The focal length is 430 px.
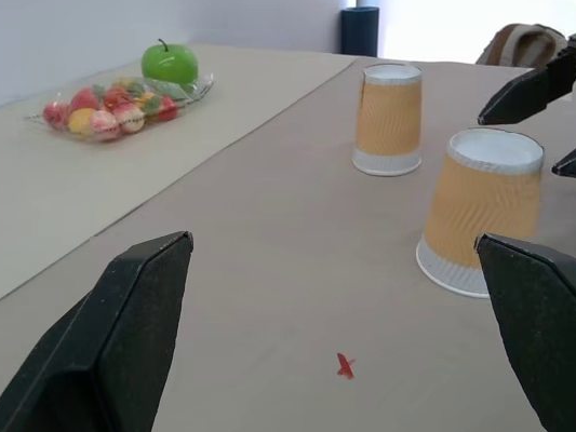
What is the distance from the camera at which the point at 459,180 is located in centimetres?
23.8

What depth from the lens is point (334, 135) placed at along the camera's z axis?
1.554 ft

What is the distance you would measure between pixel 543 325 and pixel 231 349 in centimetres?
18.6

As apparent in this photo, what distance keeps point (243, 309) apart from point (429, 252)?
0.406ft

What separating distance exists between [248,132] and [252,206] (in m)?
0.163

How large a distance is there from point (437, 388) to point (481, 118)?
0.185 metres

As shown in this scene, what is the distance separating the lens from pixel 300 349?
232 mm

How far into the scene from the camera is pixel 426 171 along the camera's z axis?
39.0cm

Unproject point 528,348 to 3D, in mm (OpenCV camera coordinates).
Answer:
(45, 25, 79)

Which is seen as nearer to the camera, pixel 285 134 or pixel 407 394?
pixel 407 394

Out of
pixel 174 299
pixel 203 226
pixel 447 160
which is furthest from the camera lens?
pixel 203 226

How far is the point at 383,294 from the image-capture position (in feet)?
0.860

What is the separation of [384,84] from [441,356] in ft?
0.759

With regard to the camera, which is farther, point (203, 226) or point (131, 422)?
point (203, 226)

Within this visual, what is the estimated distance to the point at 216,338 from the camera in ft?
0.797

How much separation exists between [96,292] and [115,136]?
1.522 feet

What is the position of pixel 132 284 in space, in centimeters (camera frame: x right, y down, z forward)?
(-2.6, 1.1, 7.1)

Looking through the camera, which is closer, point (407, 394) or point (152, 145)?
point (407, 394)

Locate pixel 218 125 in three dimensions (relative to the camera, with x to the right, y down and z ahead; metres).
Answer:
(-0.084, -0.109, 0.519)

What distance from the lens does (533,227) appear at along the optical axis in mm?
248

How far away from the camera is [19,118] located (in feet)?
1.896

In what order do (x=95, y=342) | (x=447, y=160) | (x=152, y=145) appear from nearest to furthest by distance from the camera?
1. (x=95, y=342)
2. (x=447, y=160)
3. (x=152, y=145)

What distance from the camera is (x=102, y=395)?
0.060 meters
